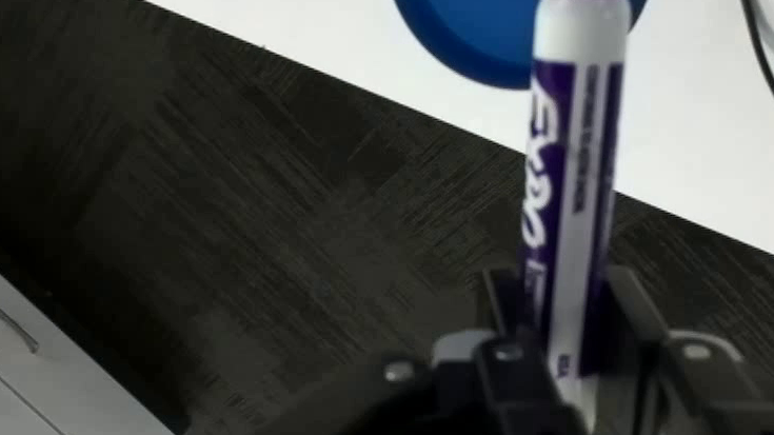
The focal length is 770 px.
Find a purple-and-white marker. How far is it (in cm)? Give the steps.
Position in the image: (562, 244)
Opposite edges: (528, 139), (615, 144)
Size in the image = √((615 - 528)² + (144 - 139)²) = 87 px
True size ≈ 1.5 cm
Distance from the camera = focal length × true size / size in the image = 770 × 1.5 / 87 = 13.3 cm
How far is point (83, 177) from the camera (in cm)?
138.0
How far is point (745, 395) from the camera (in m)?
0.117
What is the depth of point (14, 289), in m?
1.461
